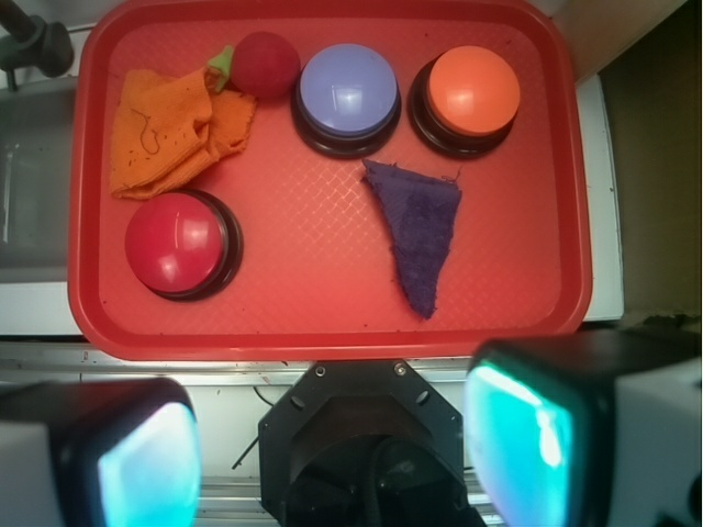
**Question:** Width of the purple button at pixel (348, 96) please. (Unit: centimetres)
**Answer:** 8.2 centimetres.

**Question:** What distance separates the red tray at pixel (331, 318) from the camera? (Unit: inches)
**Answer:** 12.0 inches.

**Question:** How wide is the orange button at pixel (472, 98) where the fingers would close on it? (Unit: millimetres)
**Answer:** 76 millimetres.

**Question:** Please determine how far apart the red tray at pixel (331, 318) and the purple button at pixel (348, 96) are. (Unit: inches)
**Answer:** 7.1 inches.

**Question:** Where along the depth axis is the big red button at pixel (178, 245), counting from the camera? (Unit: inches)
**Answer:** 10.7 inches.

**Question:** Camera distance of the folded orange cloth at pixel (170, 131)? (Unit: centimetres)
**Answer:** 28.9 centimetres.

